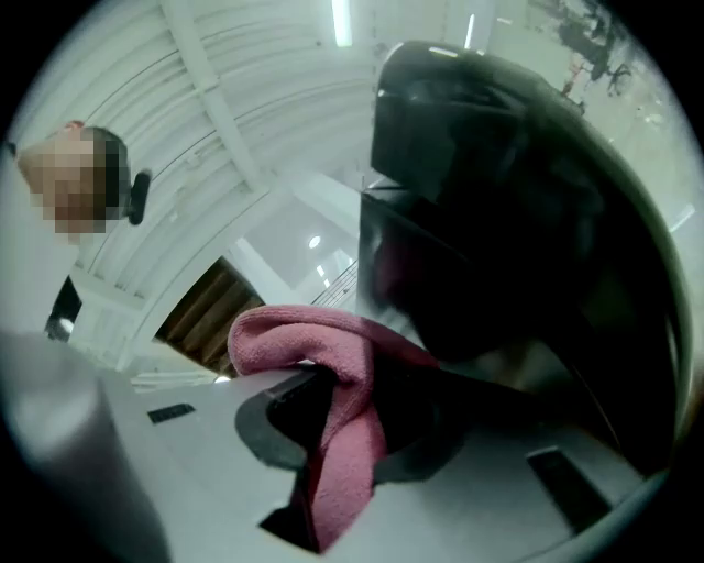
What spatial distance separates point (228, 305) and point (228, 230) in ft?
3.222

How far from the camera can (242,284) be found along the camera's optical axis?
185.1 cm

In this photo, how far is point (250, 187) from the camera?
139.4cm

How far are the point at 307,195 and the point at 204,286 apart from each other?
5.048ft

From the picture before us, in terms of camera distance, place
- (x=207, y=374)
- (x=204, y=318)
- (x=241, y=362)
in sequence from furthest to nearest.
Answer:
(x=207, y=374)
(x=204, y=318)
(x=241, y=362)

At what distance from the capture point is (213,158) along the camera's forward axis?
101.6cm

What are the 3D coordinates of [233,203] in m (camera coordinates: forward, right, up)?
(1.374, -1.160, 0.740)

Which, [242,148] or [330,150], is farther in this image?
[330,150]

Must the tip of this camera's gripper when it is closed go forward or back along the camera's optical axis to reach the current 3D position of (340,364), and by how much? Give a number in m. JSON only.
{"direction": "back", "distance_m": 0.022}

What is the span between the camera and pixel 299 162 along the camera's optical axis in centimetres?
158.4

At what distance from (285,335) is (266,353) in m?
0.016

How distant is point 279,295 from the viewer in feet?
4.117

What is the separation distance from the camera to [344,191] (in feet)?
4.311

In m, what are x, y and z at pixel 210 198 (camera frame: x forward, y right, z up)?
(1.223, -1.340, 0.767)

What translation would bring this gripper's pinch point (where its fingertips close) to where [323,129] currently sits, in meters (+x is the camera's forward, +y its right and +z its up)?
(1.492, -0.311, 1.861)

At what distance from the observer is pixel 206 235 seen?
1.232 metres

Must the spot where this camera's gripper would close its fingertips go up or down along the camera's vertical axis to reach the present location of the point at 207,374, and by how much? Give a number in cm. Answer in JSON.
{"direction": "down", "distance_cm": 162.5}

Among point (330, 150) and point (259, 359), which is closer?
point (259, 359)

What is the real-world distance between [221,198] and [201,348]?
75.71 inches

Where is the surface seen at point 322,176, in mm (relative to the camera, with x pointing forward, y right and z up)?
(1433, -262, 975)

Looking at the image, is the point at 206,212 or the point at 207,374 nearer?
the point at 206,212

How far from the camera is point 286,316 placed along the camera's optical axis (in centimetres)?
9.6

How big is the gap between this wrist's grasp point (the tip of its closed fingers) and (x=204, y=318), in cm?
239.0

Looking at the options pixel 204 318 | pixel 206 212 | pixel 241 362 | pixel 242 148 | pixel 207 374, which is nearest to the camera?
pixel 241 362

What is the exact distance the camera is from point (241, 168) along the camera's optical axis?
1179mm

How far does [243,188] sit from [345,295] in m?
6.166

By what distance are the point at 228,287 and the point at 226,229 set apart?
0.783 metres
